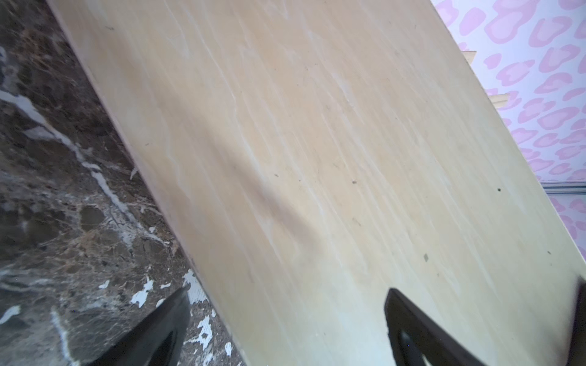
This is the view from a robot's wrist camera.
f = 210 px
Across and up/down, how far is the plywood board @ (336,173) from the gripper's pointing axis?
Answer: right by 3.8 centimeters; up by 2.3 centimeters
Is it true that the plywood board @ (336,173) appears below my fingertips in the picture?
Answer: no
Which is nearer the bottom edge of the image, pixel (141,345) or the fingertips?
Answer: pixel (141,345)
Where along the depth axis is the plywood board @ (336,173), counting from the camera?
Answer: approximately 15.6 centimeters
